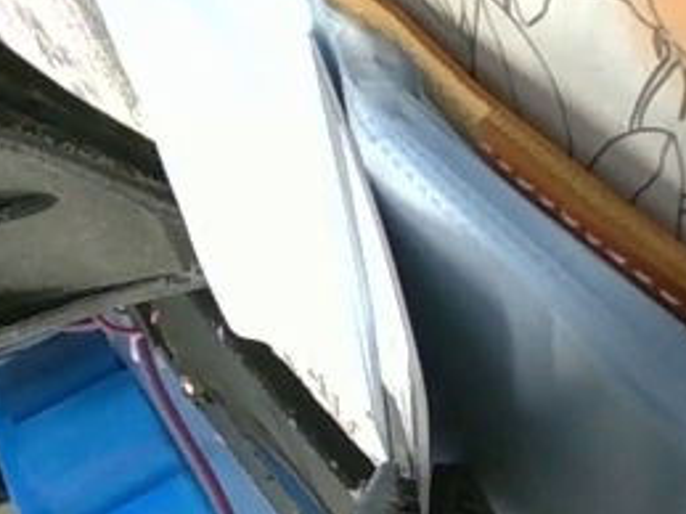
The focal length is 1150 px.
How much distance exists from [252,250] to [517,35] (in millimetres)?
93

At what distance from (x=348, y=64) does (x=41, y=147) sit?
10.2 centimetres

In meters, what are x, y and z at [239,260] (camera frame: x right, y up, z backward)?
(-0.017, -0.001, -0.193)

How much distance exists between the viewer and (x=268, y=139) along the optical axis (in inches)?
6.30

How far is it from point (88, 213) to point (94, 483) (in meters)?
0.65

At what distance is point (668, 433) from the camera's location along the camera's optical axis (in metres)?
0.09

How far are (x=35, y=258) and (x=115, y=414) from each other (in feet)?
2.21

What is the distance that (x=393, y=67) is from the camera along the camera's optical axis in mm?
117

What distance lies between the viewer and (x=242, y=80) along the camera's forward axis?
0.16 meters

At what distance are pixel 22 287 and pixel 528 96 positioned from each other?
0.468 ft

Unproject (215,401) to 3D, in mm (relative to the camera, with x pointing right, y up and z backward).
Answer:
(-46, -54, -427)

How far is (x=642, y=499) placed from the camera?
9.5cm

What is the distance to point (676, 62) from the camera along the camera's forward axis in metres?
0.08

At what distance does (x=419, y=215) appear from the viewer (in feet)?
0.36

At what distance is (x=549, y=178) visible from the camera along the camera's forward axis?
10.1cm

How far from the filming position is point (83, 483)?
0.83 metres

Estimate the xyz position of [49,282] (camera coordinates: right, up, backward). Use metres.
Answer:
(-0.055, -0.005, -0.222)
